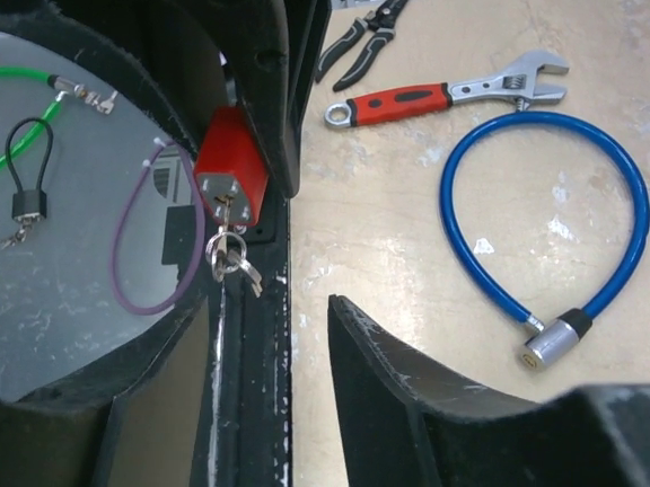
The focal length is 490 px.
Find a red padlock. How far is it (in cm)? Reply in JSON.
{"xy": [229, 166], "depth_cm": 16.4}
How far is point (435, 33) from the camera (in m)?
0.57
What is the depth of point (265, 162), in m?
0.18
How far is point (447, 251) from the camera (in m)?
0.45
